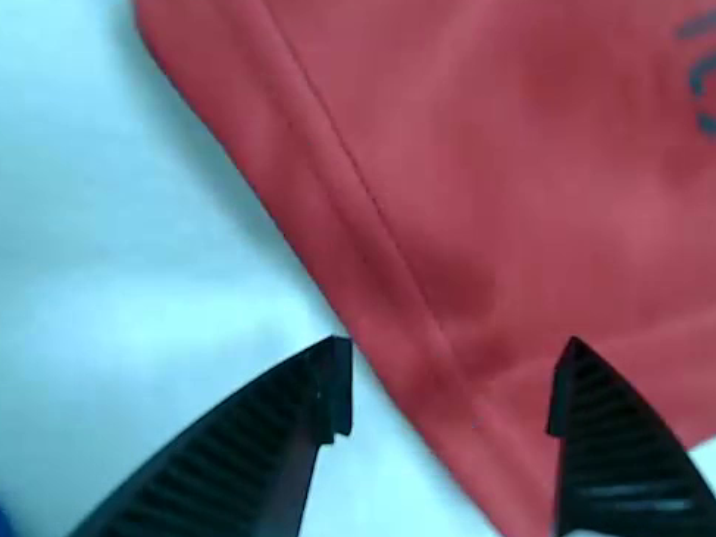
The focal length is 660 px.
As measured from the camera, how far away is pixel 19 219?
130 mm

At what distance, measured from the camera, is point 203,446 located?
0.10 metres

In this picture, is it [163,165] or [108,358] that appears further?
[108,358]

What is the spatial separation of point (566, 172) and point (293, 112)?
0.06m

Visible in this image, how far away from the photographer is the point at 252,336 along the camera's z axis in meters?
0.15

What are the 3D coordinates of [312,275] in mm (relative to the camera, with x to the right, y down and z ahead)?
(-10, 2, 145)

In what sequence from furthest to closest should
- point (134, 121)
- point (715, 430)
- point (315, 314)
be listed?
point (715, 430), point (315, 314), point (134, 121)

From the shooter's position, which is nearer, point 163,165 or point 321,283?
point 163,165

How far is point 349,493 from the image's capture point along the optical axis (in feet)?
0.57

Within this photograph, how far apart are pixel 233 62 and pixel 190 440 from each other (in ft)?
0.22

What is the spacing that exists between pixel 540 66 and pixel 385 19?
0.113ft

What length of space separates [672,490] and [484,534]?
0.356 feet

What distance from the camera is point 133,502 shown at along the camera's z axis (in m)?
0.09

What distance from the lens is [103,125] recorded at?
0.399 ft

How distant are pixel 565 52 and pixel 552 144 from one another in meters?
0.02

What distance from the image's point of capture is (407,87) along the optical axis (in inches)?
5.17

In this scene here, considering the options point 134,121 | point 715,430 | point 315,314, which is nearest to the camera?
point 134,121

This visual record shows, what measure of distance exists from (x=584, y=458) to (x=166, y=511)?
2.28 inches

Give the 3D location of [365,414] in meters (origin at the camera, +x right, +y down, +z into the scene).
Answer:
(0.002, 0.035, 0.161)

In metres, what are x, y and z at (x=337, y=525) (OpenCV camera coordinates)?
(-0.006, 0.069, 0.180)

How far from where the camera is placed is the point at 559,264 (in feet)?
0.52

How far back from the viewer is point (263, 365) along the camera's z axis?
152 mm

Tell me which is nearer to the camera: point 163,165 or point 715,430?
point 163,165
